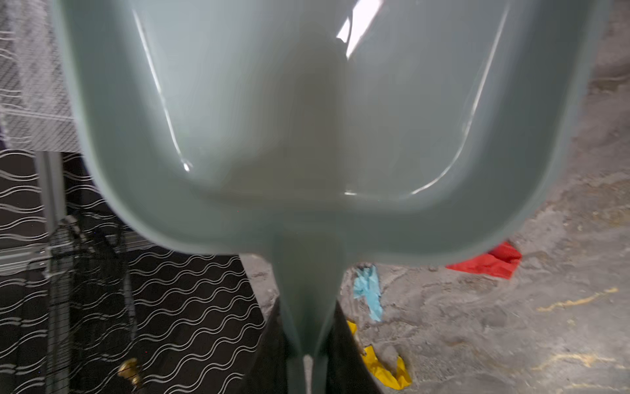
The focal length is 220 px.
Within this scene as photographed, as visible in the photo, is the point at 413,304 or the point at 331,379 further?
the point at 413,304

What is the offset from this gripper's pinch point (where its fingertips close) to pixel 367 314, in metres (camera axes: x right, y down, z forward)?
(0.101, 0.159, 0.290)

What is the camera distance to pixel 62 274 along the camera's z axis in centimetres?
50.4

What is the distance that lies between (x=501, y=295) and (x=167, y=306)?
0.701 metres

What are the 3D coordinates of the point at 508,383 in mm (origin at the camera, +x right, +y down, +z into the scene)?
(232, 216, 258)

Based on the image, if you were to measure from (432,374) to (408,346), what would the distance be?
4.0 cm

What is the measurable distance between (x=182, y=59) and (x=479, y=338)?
390 millimetres

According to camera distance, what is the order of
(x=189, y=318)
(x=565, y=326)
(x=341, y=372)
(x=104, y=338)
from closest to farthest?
(x=341, y=372), (x=565, y=326), (x=104, y=338), (x=189, y=318)

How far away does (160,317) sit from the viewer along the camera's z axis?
553mm

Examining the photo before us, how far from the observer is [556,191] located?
8.96 inches

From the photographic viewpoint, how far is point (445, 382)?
0.303m

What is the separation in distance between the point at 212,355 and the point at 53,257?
1.394 ft

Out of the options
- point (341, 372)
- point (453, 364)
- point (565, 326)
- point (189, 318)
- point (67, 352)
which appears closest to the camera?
point (341, 372)

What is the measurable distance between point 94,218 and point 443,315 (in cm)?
73.5

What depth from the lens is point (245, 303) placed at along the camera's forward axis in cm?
68.3

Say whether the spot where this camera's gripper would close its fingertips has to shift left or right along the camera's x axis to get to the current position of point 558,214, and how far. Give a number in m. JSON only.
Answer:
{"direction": "right", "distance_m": 0.257}

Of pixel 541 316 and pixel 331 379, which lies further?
pixel 541 316

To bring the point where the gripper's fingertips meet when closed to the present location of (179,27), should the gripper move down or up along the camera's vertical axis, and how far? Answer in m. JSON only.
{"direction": "up", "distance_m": 0.089}

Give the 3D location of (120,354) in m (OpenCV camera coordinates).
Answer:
(-0.407, 0.340, 0.475)

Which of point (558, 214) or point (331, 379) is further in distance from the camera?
point (558, 214)

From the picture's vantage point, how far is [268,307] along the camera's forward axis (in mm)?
593

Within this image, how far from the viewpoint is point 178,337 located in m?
0.546

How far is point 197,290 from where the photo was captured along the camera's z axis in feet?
2.105

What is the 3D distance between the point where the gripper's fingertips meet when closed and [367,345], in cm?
37.3

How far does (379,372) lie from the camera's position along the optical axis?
350mm

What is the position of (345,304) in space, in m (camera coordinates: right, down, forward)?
(0.068, 0.210, 0.416)

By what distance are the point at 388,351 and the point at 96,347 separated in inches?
23.31
